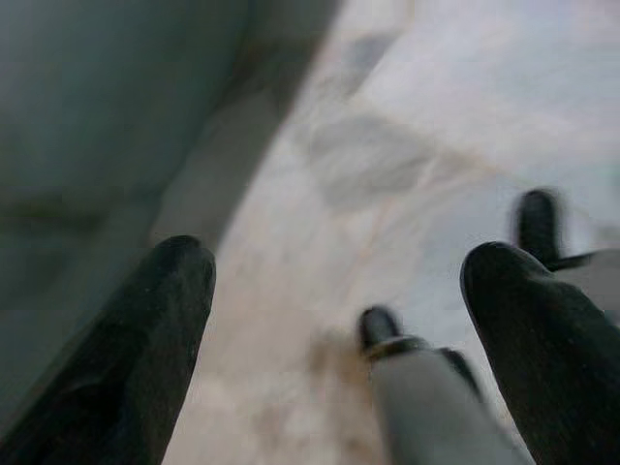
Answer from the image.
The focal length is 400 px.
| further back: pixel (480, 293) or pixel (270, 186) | pixel (270, 186) |
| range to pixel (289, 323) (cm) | 65.4 |
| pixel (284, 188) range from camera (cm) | 65.7 |
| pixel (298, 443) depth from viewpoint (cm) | 65.5 |
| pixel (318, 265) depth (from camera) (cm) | 65.0 |
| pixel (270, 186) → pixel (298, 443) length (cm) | 43.0 |
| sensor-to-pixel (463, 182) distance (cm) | 62.8 |
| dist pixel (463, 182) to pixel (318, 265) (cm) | 26.8 |
